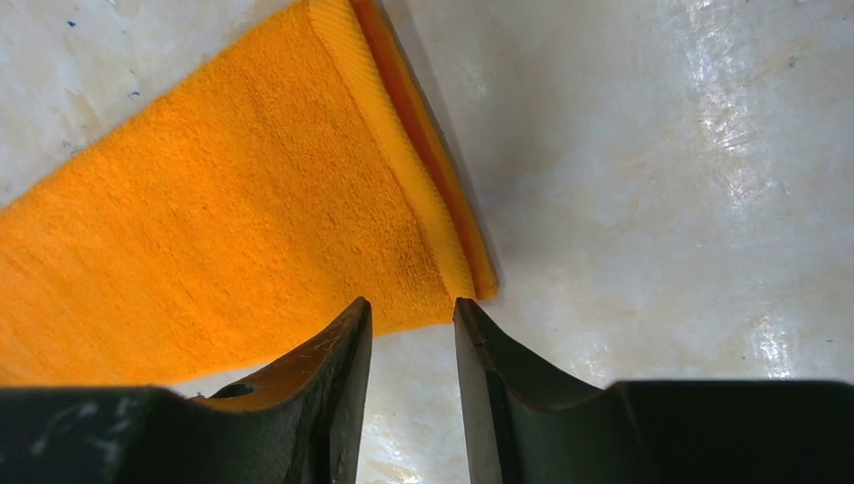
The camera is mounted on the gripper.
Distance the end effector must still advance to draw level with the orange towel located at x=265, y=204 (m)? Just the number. 0.049
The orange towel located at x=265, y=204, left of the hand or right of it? left
